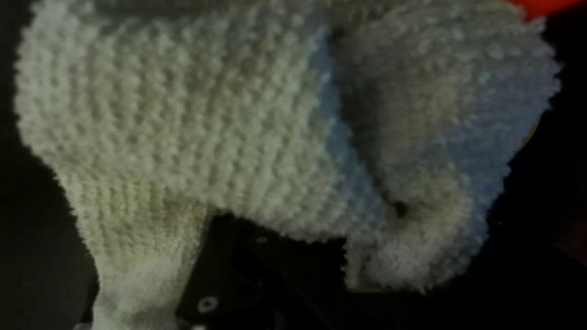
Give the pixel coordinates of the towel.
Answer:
[206, 119]

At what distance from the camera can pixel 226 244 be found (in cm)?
10.9
